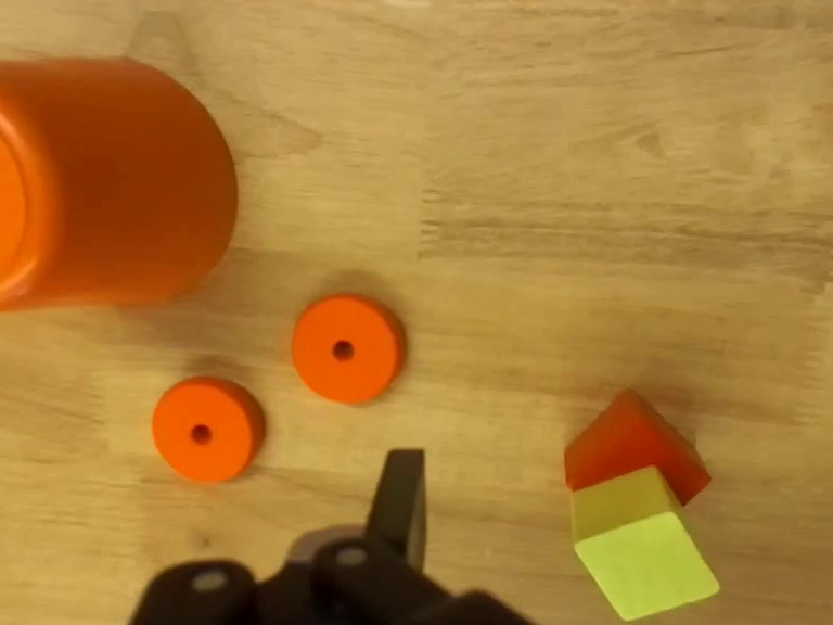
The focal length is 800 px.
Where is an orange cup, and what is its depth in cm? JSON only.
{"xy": [46, 188], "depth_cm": 18.3}
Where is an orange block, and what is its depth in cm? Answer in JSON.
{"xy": [625, 442], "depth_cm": 24.0}
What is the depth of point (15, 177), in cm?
18.0
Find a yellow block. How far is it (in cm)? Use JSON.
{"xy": [641, 556], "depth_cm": 21.4}
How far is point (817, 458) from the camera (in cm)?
26.9
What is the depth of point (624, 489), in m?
0.234
